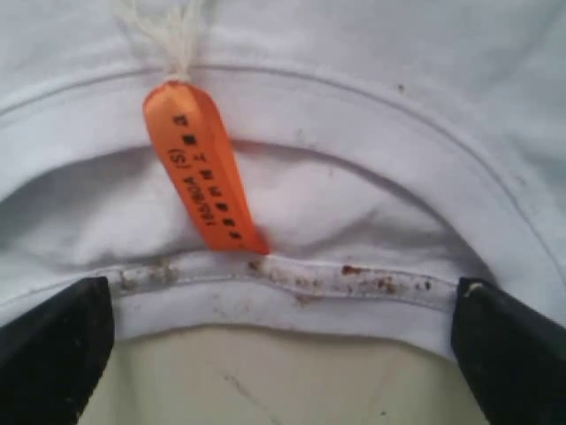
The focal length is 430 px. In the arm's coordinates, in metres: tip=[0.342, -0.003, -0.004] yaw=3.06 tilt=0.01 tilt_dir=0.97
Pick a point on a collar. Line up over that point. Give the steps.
Collar: at (309, 275)
Where the gripper would land: (287, 288)
Error right in the picture ≈ 0.007 m
Error up in the picture ≈ 0.005 m
Picture right, in the arm's axes = (cos(yaw), sin(yaw)) = (cos(3.06), sin(3.06)) = (-0.997, 0.082)
Picture up, in the arm's axes = (-sin(yaw), cos(yaw)) = (-0.082, -0.997)
Move = error right · picture right + error up · picture up = 0.007 · (-0.997, 0.082) + 0.005 · (-0.082, -0.997) = (-0.007, -0.004) m
Goal = tip + move = (0.342, -0.003) + (-0.007, -0.004) = (0.335, -0.007) m
Length of the move = √((-0.007)² + (-0.004)²) = 0.008 m
Lined up before the move (within 0.02 m)? 0.008 < 0.02, so yes
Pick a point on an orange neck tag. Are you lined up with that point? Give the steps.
Orange neck tag: at (202, 168)
Where the gripper would land: (287, 288)
Error right in the picture ≈ -0.020 m
Error up in the picture ≈ 0.040 m
Picture right, in the arm's axes = (cos(yaw), sin(yaw)) = (cos(3.06), sin(3.06)) = (-0.997, 0.082)
Picture up, in the arm's axes = (-sin(yaw), cos(yaw)) = (-0.082, -0.997)
Move = error right · picture right + error up · picture up = -0.020 · (-0.997, 0.082) + 0.040 · (-0.082, -0.997) = (0.017, -0.042) m
Goal = tip + move = (0.342, -0.003) + (0.017, -0.042) = (0.359, -0.045) m
Length of the move = √(0.017² + (-0.042)²) = 0.045 m
Lined up (within 0.02 m)? 0.045 ≥ 0.02, so no
